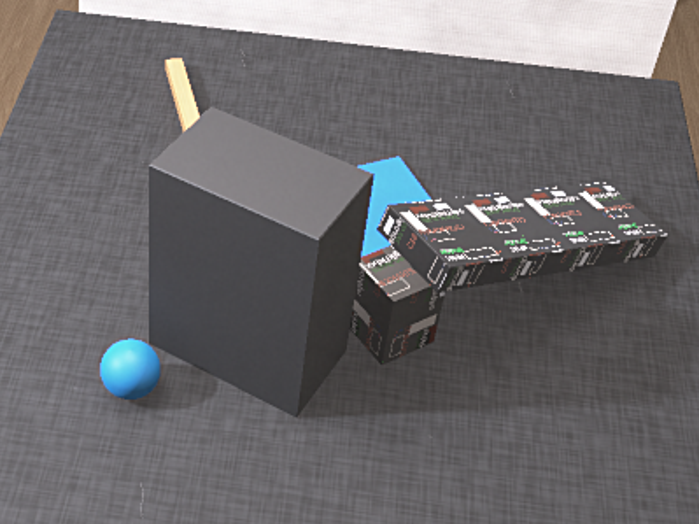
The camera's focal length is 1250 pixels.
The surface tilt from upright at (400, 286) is 89°.
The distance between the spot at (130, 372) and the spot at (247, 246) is 0.12m.
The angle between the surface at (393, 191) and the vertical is 90°.
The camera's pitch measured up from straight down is 46°.
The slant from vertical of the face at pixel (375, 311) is 0°.
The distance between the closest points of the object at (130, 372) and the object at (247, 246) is 0.02m.
